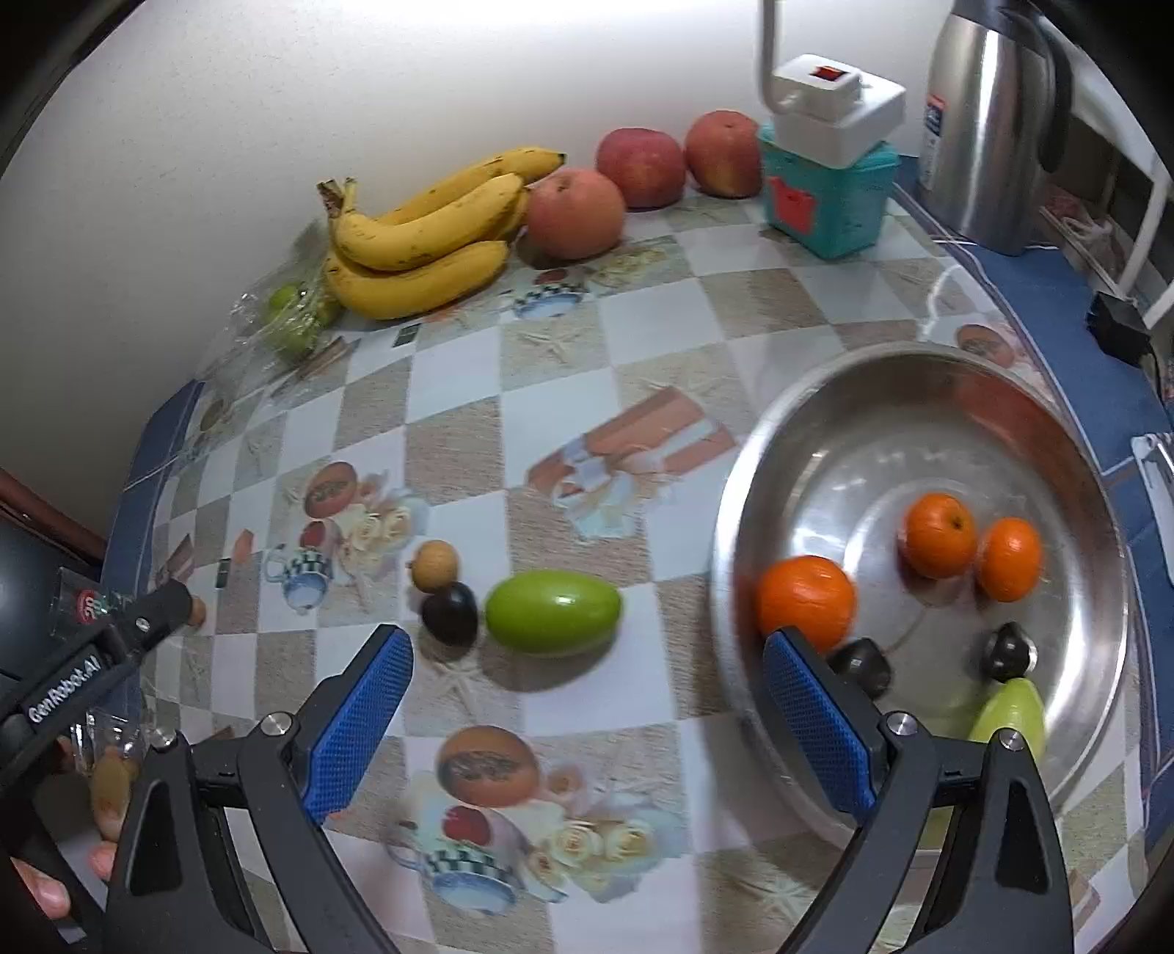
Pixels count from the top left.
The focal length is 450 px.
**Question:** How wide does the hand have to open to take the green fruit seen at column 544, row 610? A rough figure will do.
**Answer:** 3 centimetres

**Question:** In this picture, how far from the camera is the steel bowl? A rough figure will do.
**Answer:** 19 centimetres

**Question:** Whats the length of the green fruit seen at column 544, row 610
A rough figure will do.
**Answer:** 6 centimetres

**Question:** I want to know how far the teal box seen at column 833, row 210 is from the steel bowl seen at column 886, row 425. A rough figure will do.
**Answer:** 15 centimetres

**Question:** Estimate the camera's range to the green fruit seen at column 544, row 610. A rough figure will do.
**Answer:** 17 centimetres

